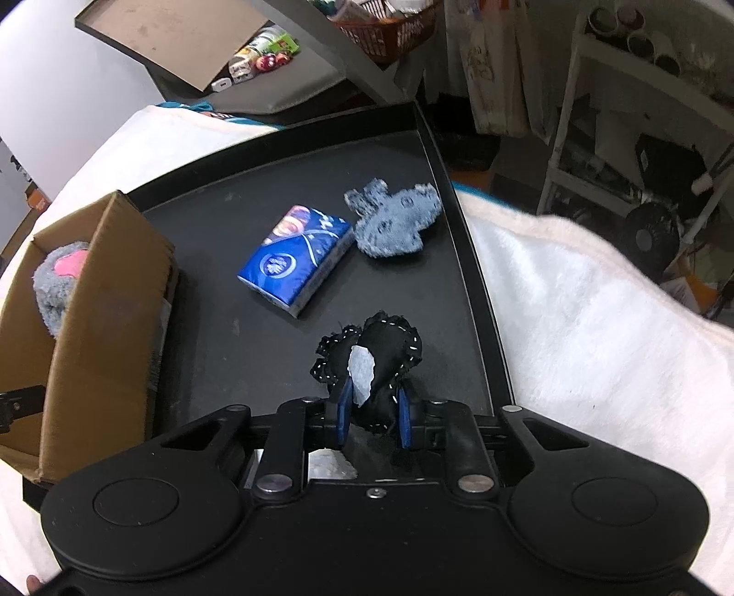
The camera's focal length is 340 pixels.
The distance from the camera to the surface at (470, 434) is 7.7 cm.
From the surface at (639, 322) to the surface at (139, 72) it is 185.0 cm.
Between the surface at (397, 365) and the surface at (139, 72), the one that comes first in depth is the surface at (397, 365).
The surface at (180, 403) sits 20.4 cm from the camera.
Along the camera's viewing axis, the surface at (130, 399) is 16.8 cm out.
